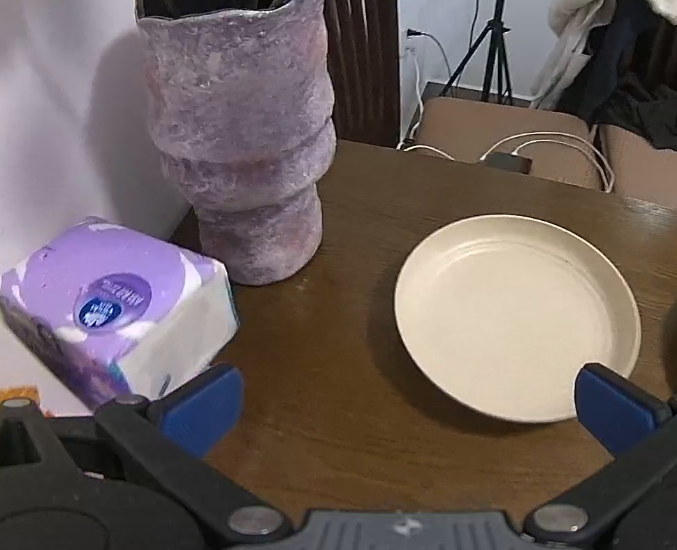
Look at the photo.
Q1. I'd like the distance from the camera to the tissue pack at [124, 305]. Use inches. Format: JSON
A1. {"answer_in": 10.4}

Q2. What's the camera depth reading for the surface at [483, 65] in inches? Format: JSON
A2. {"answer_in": 59.6}

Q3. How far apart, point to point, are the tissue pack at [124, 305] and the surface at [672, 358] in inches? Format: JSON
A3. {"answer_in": 16.2}

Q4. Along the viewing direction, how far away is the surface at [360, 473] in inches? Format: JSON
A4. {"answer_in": 13.4}

